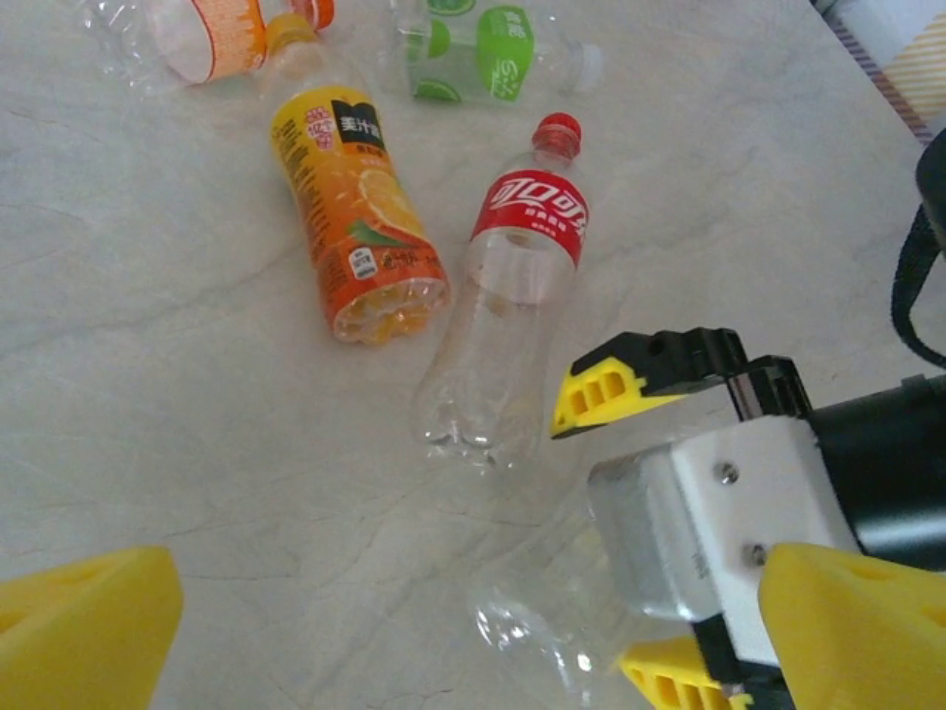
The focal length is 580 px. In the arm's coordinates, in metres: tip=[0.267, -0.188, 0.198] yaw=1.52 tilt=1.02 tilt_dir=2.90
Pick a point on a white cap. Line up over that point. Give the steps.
White cap: at (593, 58)
Spot straight below the gripper: (338, 652)
Offset right in the image ≈ 0.135 m
Offset up in the image ≈ 0.382 m
Image right, in the arm's axes = (cos(yaw), sin(yaw)) = (cos(1.52), sin(1.52)) = (0.051, 0.999)
Image up, in the arm's axes = (-sin(yaw), cos(yaw)) = (-0.999, 0.051)
Move = offset right × image right + offset up × image up = 0.135 × (0.051, 0.999) + 0.382 × (-0.999, 0.051) = (-0.375, 0.154) m
Target = tip + move = (0.267, -0.188) + (-0.375, 0.154) = (-0.108, -0.034) m
Length of the move = √((-0.375)² + 0.154²) = 0.405 m
Lined up before the move (within 0.02 m)? 0.405 ≥ 0.02, so no
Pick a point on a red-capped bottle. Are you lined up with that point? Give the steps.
Red-capped bottle: at (478, 400)
Spot straight below the gripper: (338, 652)
Offset right in the image ≈ 0.053 m
Offset up in the image ≈ 0.111 m
Image right, in the arm's axes = (cos(yaw), sin(yaw)) = (cos(1.52), sin(1.52)) = (0.051, 0.999)
Image up, in the arm's axes = (-sin(yaw), cos(yaw)) = (-0.999, 0.051)
Move = offset right × image right + offset up × image up = 0.053 × (0.051, 0.999) + 0.111 × (-0.999, 0.051) = (-0.108, 0.059) m
Target = tip + move = (0.267, -0.188) + (-0.108, 0.059) = (0.159, -0.129) m
Length of the move = √((-0.108)² + 0.059²) = 0.123 m
Lined up (within 0.02 m)? 0.123 ≥ 0.02, so no
